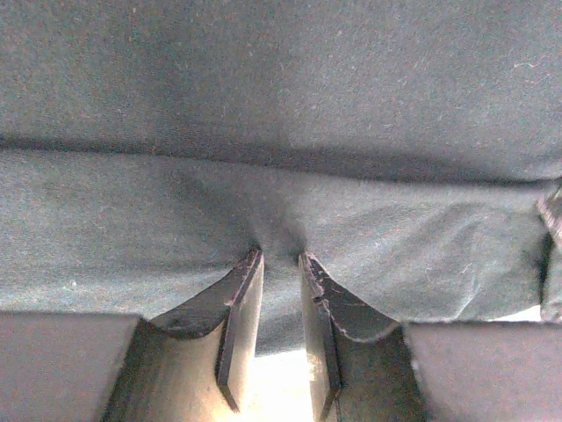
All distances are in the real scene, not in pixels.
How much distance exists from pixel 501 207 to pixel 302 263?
0.109 metres

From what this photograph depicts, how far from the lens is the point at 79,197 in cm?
11.0

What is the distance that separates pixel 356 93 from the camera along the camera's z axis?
0.376ft

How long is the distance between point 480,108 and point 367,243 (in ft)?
0.240

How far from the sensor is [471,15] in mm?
108

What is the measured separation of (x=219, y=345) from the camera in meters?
0.074

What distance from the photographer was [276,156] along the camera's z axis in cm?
12.2

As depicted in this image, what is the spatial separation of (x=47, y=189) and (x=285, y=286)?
0.350 ft

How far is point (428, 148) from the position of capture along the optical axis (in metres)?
0.137

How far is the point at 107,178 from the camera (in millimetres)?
109

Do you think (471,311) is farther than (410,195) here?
Yes

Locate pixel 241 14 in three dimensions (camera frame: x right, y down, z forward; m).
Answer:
(-0.011, -0.053, 0.090)

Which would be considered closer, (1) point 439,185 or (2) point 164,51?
(2) point 164,51

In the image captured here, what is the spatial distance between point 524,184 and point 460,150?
5.1 centimetres

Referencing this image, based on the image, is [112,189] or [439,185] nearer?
[112,189]

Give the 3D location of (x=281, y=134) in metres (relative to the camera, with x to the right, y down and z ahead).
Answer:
(0.000, -0.027, 0.116)

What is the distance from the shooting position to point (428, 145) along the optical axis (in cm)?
13.6

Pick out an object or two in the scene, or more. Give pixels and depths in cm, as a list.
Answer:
- black cloth (281, 105): 11.0 cm
